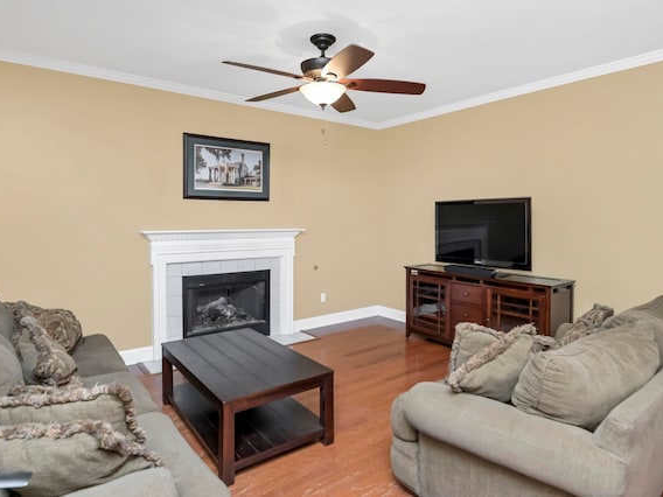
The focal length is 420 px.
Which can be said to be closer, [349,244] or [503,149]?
[503,149]

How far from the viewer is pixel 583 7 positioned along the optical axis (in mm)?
2694

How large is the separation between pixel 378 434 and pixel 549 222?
8.99ft

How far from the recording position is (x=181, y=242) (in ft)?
14.1

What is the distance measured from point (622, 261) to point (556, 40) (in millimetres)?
1953

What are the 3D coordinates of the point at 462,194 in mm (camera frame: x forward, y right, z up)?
(4934, 1523, 629)

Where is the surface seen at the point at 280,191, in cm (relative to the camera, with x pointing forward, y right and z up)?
(501, -60, 67)

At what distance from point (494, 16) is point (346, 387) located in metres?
2.95

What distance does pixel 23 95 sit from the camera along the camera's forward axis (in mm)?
3505

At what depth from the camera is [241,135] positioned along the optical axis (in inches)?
184

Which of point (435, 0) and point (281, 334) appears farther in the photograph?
point (281, 334)

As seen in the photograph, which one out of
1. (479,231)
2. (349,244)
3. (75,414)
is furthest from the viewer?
(349,244)

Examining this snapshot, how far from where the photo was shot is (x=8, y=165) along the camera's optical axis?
11.4 feet

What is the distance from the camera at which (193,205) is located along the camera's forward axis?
4.40 m

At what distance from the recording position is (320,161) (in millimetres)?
5347

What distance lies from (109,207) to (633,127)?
4.66 meters

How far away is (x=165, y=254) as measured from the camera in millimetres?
4218

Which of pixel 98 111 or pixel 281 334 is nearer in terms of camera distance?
pixel 98 111

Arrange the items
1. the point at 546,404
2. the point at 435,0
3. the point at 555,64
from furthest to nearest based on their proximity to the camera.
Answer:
1. the point at 555,64
2. the point at 435,0
3. the point at 546,404

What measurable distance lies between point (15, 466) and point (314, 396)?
240cm

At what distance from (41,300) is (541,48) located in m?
4.61

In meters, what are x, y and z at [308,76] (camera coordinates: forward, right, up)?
(2.83, -0.15, 1.15)

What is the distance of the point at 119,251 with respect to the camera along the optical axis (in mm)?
3992
